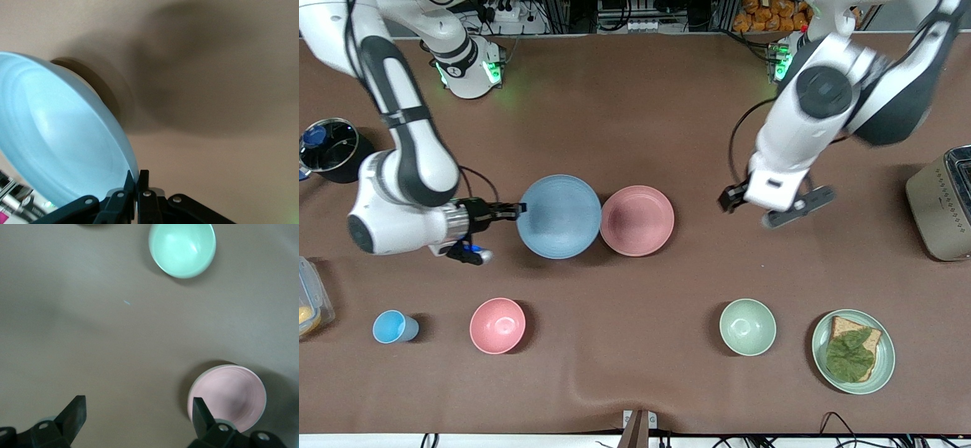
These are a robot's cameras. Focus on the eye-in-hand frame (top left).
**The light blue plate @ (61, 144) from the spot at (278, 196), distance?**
Around 15.2 inches.

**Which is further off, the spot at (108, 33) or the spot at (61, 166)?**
The spot at (108, 33).

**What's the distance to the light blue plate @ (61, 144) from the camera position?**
Around 7.1 inches.

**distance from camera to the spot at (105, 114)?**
Around 4.8 inches.

